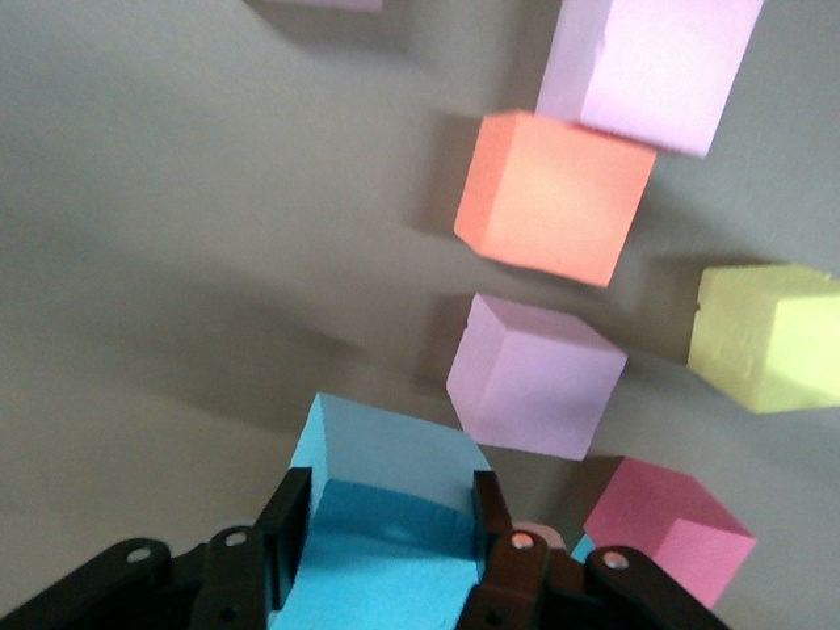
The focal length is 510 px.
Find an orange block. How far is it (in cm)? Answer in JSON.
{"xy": [553, 190], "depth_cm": 20.9}
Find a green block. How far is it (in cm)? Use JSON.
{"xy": [765, 337], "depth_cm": 25.2}
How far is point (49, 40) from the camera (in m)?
0.221
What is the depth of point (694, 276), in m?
0.297
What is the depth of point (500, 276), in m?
0.283
